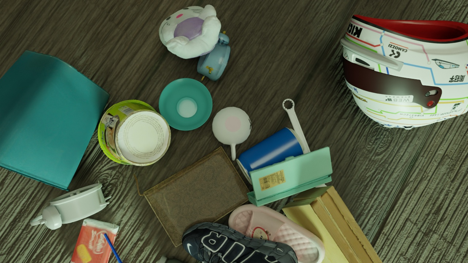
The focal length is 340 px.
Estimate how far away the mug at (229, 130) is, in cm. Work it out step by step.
Edge pixels: (231, 106), (233, 160)
Actual size ≈ 12.5 cm
Size in pixels = √((233 - 231)² + (160 - 106)²) = 54 px
Distance = focal length × actual size / size in pixels = 340 × 12.5 / 54 = 78.7 cm
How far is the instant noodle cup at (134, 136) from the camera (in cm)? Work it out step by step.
Edge pixels: (97, 132), (171, 132)
Actual size ≈ 15.8 cm
Size in pixels = 171 - 97 = 74 px
Distance = focal length × actual size / size in pixels = 340 × 15.8 / 74 = 72.6 cm
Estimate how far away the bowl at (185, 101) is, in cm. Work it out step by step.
Edge pixels: (158, 104), (212, 104)
Actual size ≈ 12.7 cm
Size in pixels = 212 - 158 = 54 px
Distance = focal length × actual size / size in pixels = 340 × 12.7 / 54 = 80.0 cm
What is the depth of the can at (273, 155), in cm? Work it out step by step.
Edge pixels: (242, 171), (297, 138)
Actual size ≈ 14.8 cm
Size in pixels = √((297 - 242)² + (171 - 138)²) = 64 px
Distance = focal length × actual size / size in pixels = 340 × 14.8 / 64 = 78.6 cm
